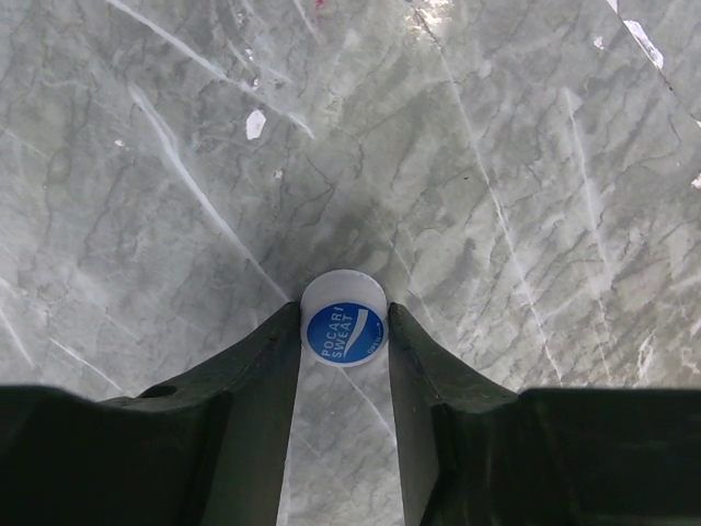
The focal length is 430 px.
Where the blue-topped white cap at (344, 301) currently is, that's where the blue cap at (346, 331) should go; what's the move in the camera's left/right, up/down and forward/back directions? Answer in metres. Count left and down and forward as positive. (0.001, -0.010, -0.004)
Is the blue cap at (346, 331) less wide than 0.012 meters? no
